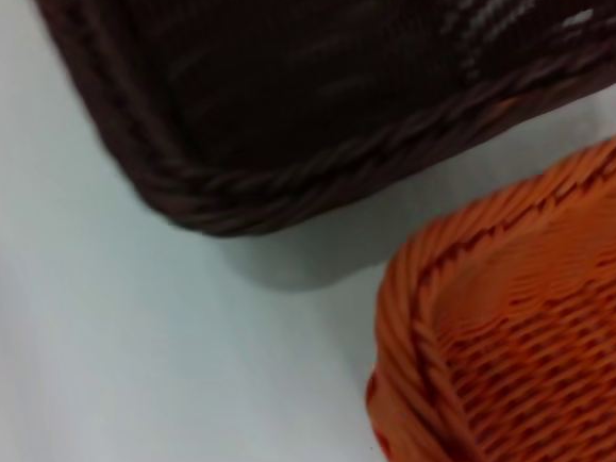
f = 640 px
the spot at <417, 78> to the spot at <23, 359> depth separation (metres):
0.048
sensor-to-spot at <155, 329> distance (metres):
0.254
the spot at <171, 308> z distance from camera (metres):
0.257
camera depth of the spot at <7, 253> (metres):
0.250
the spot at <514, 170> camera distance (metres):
0.306
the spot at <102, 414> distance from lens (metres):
0.242
